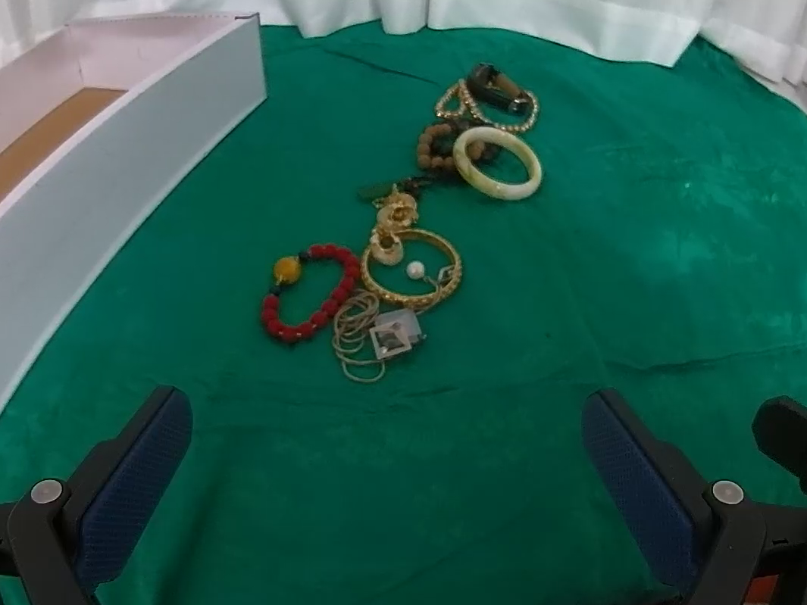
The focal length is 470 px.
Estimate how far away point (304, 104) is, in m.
0.46
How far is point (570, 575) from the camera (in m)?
0.18
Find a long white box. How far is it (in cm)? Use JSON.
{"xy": [32, 227], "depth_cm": 23.6}
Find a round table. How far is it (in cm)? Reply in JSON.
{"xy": [692, 250], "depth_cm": 32.4}
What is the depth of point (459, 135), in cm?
37.7
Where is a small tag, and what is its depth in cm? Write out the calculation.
Location: (381, 337)
Endpoints: (372, 341), (419, 325)
Apparent size = √((419 - 372)² + (341 - 325)²) = 50 px
True size ≈ 2.9 cm
Distance from the camera = focal length · true size / apparent size = 470 · 2.9 / 50 = 27.3 cm
